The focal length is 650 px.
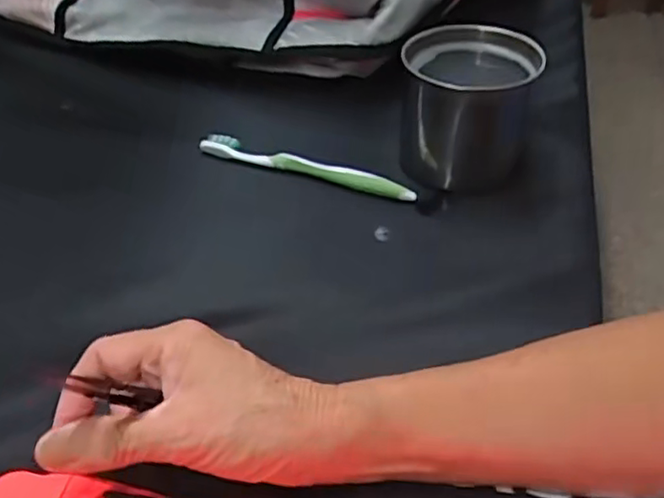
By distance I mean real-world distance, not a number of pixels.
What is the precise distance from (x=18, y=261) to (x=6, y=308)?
47 millimetres

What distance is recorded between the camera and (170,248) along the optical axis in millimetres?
469

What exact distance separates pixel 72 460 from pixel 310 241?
25.1 centimetres

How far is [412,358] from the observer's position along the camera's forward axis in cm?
40.9

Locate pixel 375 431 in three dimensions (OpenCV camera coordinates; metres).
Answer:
(0.019, 0.080, 0.287)

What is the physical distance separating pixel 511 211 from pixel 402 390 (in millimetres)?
252

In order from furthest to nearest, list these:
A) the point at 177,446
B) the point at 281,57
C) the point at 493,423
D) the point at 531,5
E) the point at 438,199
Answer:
the point at 531,5
the point at 281,57
the point at 438,199
the point at 493,423
the point at 177,446

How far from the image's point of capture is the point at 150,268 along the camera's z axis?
455 mm

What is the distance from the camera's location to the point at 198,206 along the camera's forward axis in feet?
1.648

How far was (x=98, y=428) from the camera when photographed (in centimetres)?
27.2

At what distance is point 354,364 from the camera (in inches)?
16.15

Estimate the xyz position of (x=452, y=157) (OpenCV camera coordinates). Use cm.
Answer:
(9.2, -7.0, 50.3)

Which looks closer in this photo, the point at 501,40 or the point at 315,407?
the point at 315,407

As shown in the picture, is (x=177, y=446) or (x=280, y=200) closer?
(x=177, y=446)

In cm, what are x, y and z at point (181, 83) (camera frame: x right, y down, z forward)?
(-14.7, -16.2, 63.6)

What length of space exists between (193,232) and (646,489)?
1.069 ft

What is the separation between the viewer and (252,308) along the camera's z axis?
420mm

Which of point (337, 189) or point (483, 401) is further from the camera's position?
point (337, 189)

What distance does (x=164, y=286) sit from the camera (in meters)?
0.445

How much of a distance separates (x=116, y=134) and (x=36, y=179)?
0.077 m

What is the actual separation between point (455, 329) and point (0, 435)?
0.889 ft

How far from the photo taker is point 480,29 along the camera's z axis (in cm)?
53.1

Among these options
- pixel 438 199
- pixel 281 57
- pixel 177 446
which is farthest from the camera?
pixel 281 57
